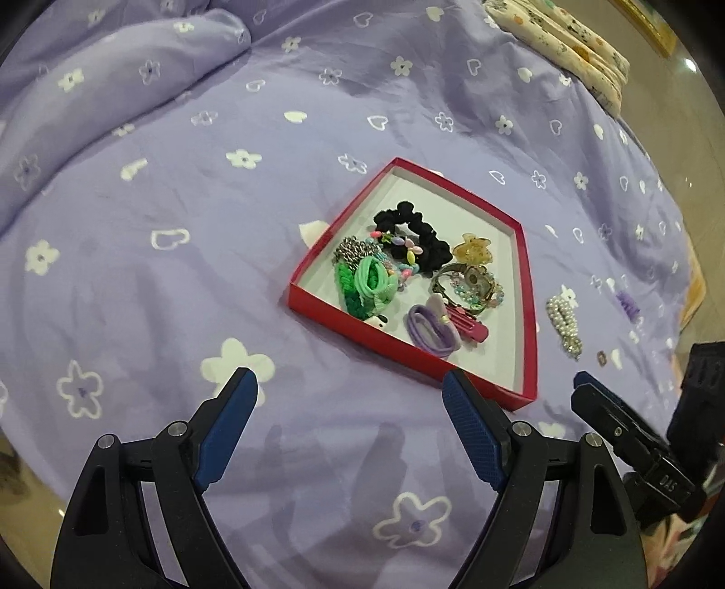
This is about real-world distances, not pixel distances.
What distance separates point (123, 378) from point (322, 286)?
170mm

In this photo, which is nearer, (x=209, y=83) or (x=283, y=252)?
(x=283, y=252)

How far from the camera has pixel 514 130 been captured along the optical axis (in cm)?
44.1

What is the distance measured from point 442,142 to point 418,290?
35.3 cm

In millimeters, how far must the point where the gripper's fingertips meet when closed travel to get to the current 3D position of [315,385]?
52

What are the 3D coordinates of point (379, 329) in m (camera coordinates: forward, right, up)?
(0.199, 0.022, -0.023)

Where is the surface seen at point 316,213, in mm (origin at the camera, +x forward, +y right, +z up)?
(272, -34, 86)

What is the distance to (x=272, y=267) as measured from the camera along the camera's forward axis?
220 mm

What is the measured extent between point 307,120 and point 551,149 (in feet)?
1.761

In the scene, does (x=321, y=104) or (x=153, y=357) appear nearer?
(x=153, y=357)

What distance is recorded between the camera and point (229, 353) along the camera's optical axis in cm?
15.8

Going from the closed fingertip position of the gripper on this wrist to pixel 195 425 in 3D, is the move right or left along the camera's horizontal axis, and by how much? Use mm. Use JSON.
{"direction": "left", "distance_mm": 48}

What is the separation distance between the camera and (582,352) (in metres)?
0.268

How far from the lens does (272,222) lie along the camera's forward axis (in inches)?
9.80

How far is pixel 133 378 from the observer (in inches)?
5.46

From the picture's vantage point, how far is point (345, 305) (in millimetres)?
220

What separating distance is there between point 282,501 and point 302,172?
1.053 feet

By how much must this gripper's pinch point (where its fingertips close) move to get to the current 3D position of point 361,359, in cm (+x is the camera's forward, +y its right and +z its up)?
(6.6, 0.9, -0.9)

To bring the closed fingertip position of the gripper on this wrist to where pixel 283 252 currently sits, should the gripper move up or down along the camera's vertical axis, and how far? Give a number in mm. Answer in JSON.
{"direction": "up", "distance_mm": 74}

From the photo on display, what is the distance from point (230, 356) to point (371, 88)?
51.9cm

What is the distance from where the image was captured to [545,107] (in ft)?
1.309

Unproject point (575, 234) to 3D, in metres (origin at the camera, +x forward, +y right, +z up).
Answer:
(0.452, 0.493, 0.138)

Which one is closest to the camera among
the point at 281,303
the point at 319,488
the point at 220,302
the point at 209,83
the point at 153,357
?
the point at 319,488

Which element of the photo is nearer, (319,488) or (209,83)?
(319,488)

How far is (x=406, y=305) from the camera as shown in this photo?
0.239 meters

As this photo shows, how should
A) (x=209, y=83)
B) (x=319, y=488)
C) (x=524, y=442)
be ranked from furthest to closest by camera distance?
(x=209, y=83)
(x=319, y=488)
(x=524, y=442)

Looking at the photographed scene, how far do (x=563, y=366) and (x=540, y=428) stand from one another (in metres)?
0.122
